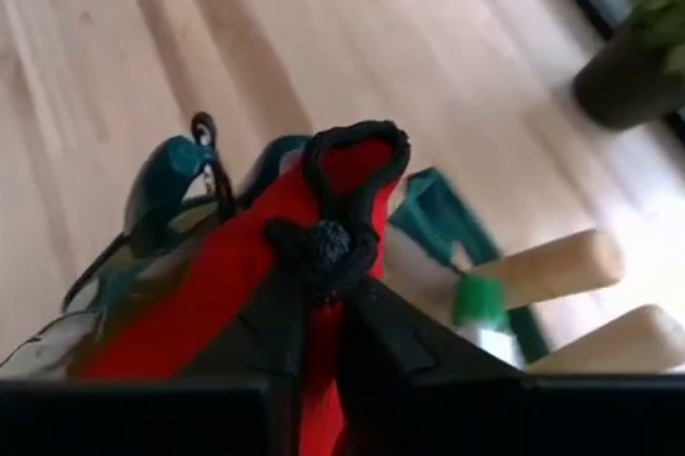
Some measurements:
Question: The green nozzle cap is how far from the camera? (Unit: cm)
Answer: 14.3 cm

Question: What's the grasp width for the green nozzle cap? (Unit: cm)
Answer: 1.3 cm

